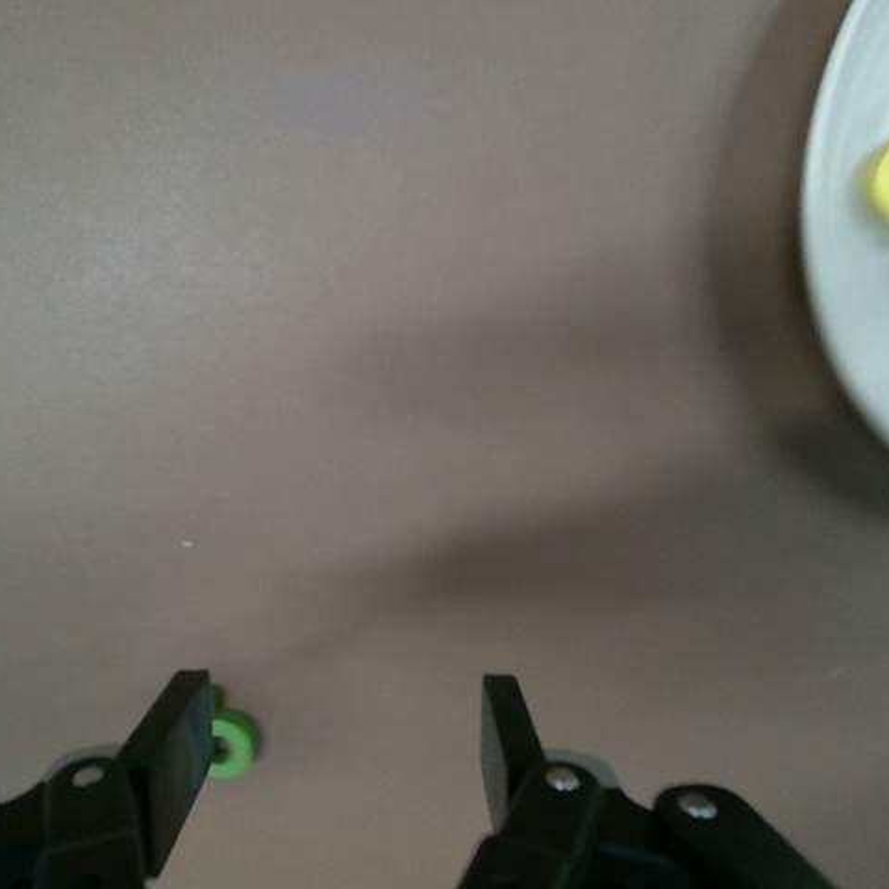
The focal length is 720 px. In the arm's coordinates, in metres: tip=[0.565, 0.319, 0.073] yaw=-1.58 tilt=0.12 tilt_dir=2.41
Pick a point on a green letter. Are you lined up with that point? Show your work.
Green letter: pixel (232, 745)
Where the gripper would land: (381, 577)
Error right in the picture ~ -0.054 m
Error up in the picture ~ -0.065 m
Picture right, in the arm's axes = (cos(yaw), sin(yaw)) = (cos(-1.58), sin(-1.58)) = (-0.009, -1.000)
Picture up, in the arm's axes = (-sin(yaw), cos(yaw)) = (1.000, -0.009)
Move = error right * picture right + error up * picture up = -0.054 * (-0.009, -1.000) + (-0.065) * (1.000, -0.009) = (-0.065, 0.055) m
Target = tip + move = (0.565, 0.319) + (-0.065, 0.055) = (0.500, 0.374) m
Length of the move = sqrt((-0.065)**2 + 0.055**2) = 0.085 m
Lined up (within 0.02 m)? 0.085 >= 0.02, so no
